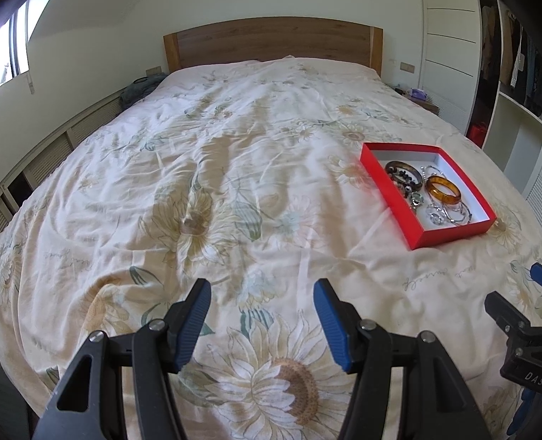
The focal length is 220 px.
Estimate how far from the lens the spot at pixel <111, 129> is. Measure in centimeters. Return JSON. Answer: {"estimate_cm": 66.6}
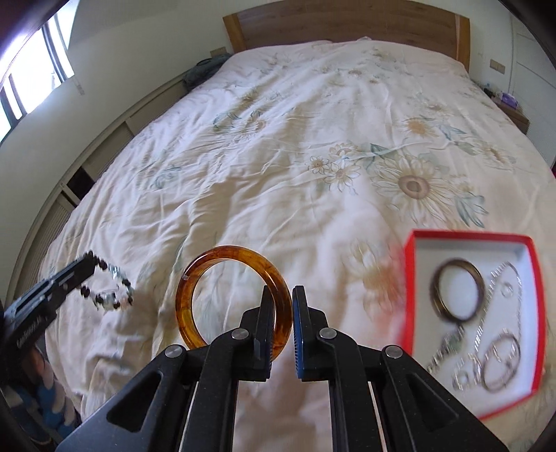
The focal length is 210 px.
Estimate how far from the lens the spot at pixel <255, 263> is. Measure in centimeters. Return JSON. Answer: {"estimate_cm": 12.1}
